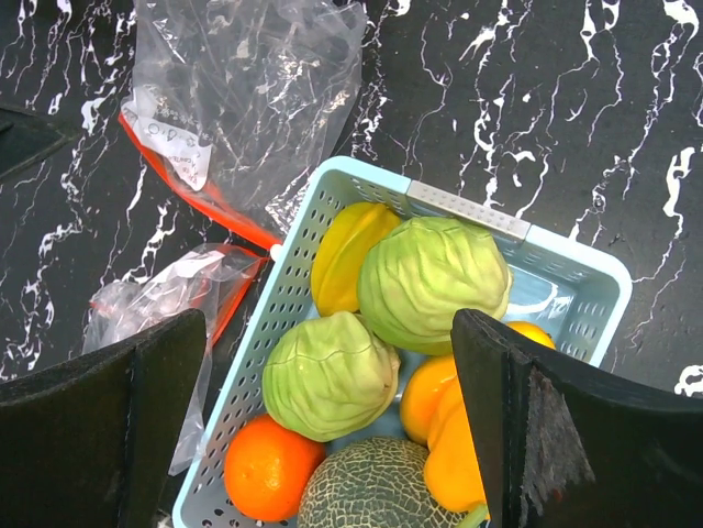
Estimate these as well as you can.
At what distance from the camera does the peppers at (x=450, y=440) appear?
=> In camera coordinates, the peppers at (x=450, y=440) has a depth of 0.229 metres.
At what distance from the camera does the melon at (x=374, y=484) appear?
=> In camera coordinates, the melon at (x=374, y=484) has a depth of 0.259 metres.
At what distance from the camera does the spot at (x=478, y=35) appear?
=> In camera coordinates, the spot at (x=478, y=35) has a depth of 0.359 metres.
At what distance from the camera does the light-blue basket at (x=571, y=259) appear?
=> In camera coordinates, the light-blue basket at (x=571, y=259) has a depth of 0.252 metres.
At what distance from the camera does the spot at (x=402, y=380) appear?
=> In camera coordinates, the spot at (x=402, y=380) has a depth of 0.350 metres.
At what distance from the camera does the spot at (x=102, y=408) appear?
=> In camera coordinates, the spot at (x=102, y=408) has a depth of 0.084 metres.
